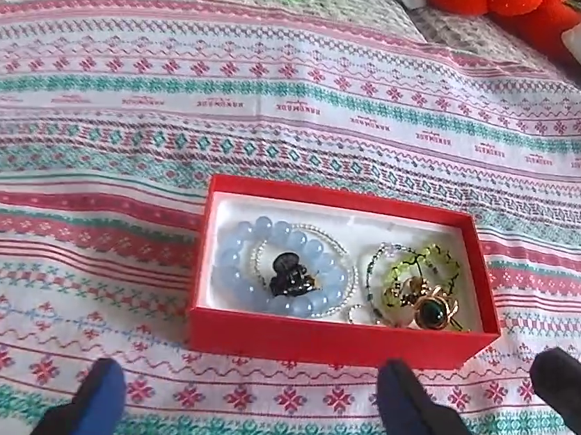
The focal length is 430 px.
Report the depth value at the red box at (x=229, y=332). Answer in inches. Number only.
8.7
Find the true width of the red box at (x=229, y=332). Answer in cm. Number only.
10.4
